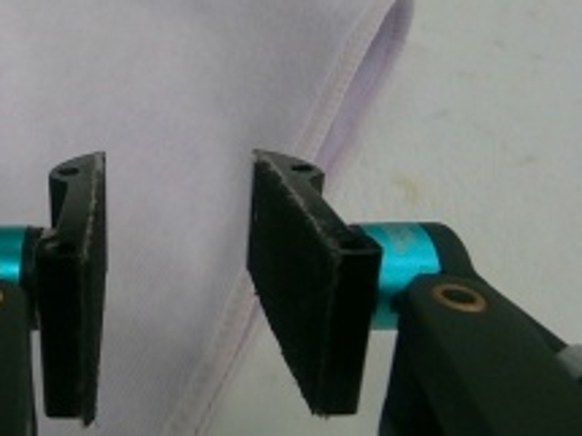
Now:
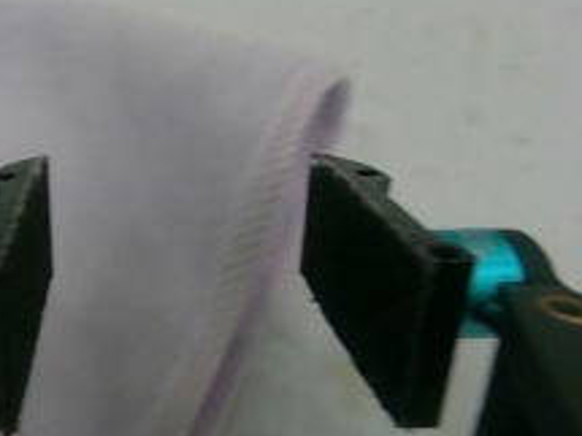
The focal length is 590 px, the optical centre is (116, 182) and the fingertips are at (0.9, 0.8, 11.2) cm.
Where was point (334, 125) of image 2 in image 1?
[400, 38]
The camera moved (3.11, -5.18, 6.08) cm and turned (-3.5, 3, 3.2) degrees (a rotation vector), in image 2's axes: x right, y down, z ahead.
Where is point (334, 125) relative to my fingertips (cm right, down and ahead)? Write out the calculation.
Same point in image 1: (400, 38)
Lens distortion: small
With the camera's turn undone = (400, 38) rotated by (3.5, -3, -3.2) degrees = (358, -12)
Shift in y = -12 - 125 = -137 px
Pixels from centre = -12 - 182 = -194 px
Depth = (focal length * move down - pixels from centre * move ahead) / shift = (590 * (-5.18) - (-194) * 6.08) / (-137) = (-3056.2 - (-1179.52)) / (-137) = -1876.68 / (-137) = 13.7 cm
Right of the camera = (x - centre x) * depth / focal length = (334 - 116) * 13.7 / 590 = 5.1 cm
Down from the camera = (y - centre y) * depth / focal length = (125 - 182) * 13.7 / 590 = -1.3 cm
Offset = (right, down, depth) - fingertips = (5.1, -1.3, 13.7) - (0.9, 0.8, 11.2) = (4.2, -2.1, 2.5) cm
Between the fingers? no
